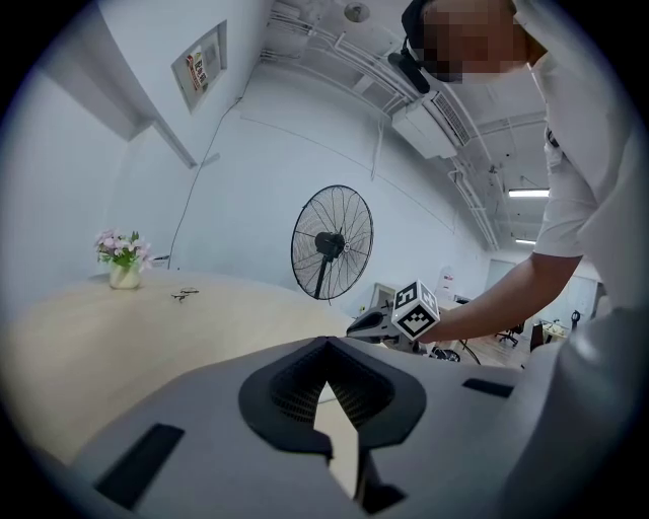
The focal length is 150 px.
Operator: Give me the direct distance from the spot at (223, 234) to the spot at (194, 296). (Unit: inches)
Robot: 41.6 in
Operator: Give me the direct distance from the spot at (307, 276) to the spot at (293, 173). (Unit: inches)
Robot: 43.0 in
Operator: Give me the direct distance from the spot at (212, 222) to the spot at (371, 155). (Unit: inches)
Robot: 80.2 in
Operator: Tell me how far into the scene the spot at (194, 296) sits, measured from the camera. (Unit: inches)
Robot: 16.5 in
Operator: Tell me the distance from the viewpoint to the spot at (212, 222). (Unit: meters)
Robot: 1.211 m
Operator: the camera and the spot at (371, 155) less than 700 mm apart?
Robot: No
